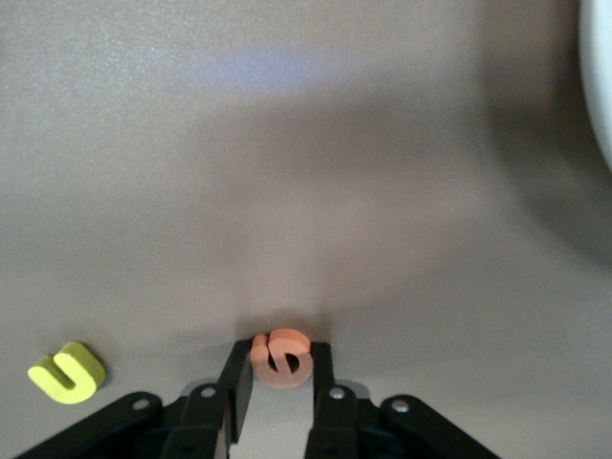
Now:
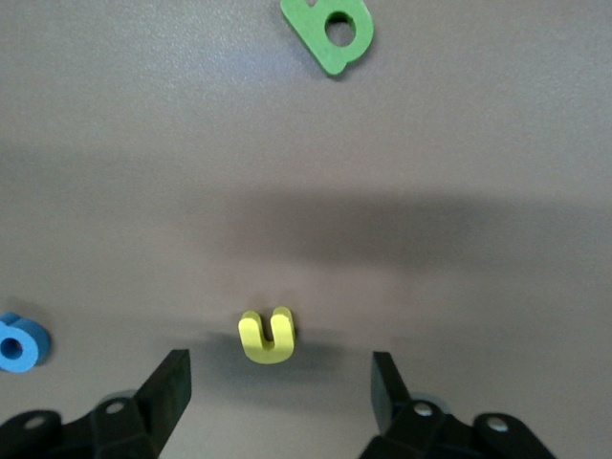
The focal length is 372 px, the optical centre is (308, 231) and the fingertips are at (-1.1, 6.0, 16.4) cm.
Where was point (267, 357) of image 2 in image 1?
[74, 396]
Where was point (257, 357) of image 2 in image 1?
[65, 398]
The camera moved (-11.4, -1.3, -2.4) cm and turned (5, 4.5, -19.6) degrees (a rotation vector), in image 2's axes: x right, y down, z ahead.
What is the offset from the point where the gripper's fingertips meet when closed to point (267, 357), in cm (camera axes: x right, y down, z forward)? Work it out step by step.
In image 1: (74, 396)
Lens distortion: small
With the camera's turn undone = (74, 396) rotated by (-5, -4.5, 19.6) degrees = (-31, 344)
Disparity in x = -31 − 267 = -298 px
Pixels from centre = -31 − 308 = -339 px
Depth = (focal length × move right − pixels from centre × move ahead) ÷ disparity = (372 × (-11.4) − (-339) × (-2.4)) ÷ (-298) = (-4240.8 − 813.6) ÷ (-298) = -5054.4 ÷ (-298) = 17.0 cm
Right of the camera = (x − centre x) × depth ÷ focal length = (267 − 308) × 17.0 ÷ 372 = -1.9 cm
Down from the camera = (y − centre y) × depth ÷ focal length = (357 − 231) × 17.0 ÷ 372 = 5.8 cm
From the fingertips = (right, down, depth) − fingertips = (-1.9, 5.8, 17.0) − (-1.1, 6.0, 16.4) = (-0.8, -0.2, 0.6) cm
Between the fingers? maybe
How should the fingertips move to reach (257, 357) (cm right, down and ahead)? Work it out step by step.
In image 1: (65, 398)
Lens distortion: small
With the camera's turn undone = (65, 398) rotated by (-5, -4.5, 19.6) degrees = (-42, 343)
Disparity in x = -42 − 257 = -299 px
Pixels from centre = -42 − 308 = -350 px
Depth = (focal length × move right − pixels from centre × move ahead) ÷ disparity = (372 × (-11.4) − (-350) × (-2.4)) ÷ (-299) = (-4240.8 − 840) ÷ (-299) = -5080.8 ÷ (-299) = 17.0 cm
Right of the camera = (x − centre x) × depth ÷ focal length = (257 − 308) × 17.0 ÷ 372 = -2.3 cm
Down from the camera = (y − centre y) × depth ÷ focal length = (357 − 231) × 17.0 ÷ 372 = 5.8 cm
From the fingertips = (right, down, depth) − fingertips = (-2.3, 5.8, 17.0) − (-1.1, 6.0, 16.4) = (-1.2, -0.2, 0.6) cm
Between the fingers? maybe
